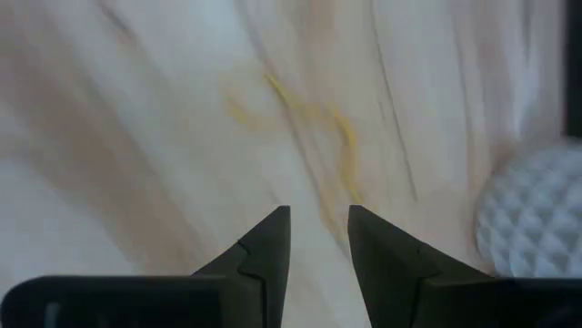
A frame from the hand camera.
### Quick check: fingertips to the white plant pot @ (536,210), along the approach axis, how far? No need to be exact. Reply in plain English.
Close to 10cm.

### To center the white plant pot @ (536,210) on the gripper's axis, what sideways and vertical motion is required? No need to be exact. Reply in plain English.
Shift 17cm right and 5cm down.

